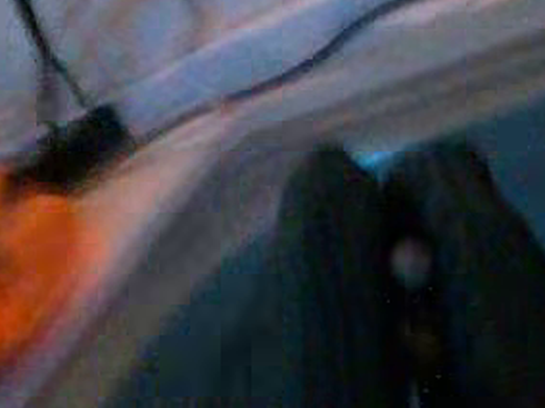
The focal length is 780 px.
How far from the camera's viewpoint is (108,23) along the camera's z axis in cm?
46.6

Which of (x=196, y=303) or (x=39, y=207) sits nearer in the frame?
(x=196, y=303)

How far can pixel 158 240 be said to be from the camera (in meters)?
0.36

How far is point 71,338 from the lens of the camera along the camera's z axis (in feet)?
1.08

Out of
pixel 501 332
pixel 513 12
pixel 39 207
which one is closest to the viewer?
pixel 501 332

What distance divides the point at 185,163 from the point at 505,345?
0.36 meters

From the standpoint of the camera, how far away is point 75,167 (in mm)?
496

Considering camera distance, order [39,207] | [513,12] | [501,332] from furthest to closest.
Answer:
[39,207] → [513,12] → [501,332]

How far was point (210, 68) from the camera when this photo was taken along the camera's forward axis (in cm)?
44.8

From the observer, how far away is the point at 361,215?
0.267 ft

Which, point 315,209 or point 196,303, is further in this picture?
point 196,303

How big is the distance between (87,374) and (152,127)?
0.22 meters

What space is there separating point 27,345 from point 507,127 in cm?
21.8

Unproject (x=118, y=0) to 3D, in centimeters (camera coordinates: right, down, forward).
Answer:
(-9.0, -11.9, 45.0)

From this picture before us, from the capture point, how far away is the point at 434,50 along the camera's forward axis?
32.8 centimetres

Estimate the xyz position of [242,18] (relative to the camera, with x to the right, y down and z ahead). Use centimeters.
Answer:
(-1.6, -10.4, 42.3)

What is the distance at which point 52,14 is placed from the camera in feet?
1.58

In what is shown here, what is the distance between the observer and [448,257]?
7.4cm

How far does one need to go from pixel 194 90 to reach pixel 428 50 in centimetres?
17.2

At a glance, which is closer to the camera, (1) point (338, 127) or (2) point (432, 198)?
(2) point (432, 198)

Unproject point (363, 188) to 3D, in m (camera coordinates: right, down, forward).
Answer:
(0.010, -0.002, 0.086)
